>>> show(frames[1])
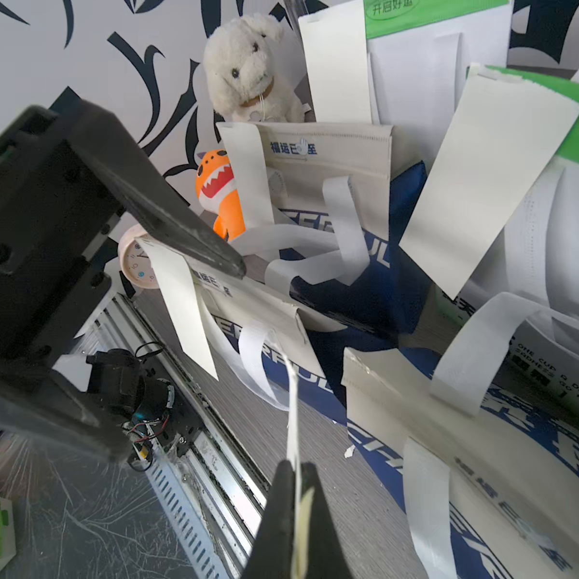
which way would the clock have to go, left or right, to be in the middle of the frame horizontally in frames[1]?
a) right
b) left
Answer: a
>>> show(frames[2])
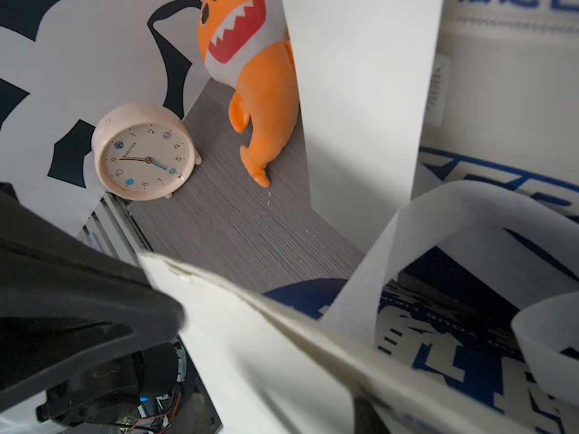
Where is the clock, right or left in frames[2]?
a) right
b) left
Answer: b
